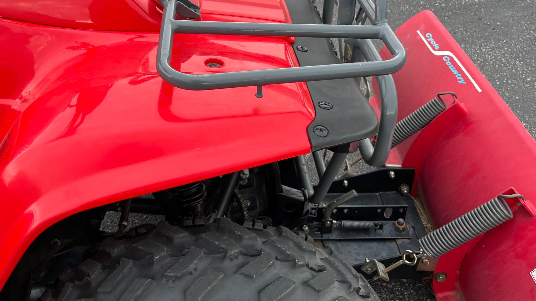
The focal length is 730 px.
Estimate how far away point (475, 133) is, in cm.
153.7
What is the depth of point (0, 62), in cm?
125.6
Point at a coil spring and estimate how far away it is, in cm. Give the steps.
Position in the image: (467, 227)
Opposite edges: (423, 251), (522, 196)
Size in pixels = √((522 − 423)² + (251 − 196)²) = 113 px
Real size ≈ 21.1 cm
Depth = focal length × real size ÷ size in pixels = 730 × 21.1 ÷ 113 = 136.3 cm
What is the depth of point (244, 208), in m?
1.531
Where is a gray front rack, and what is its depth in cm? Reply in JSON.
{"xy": [264, 28], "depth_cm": 115.1}
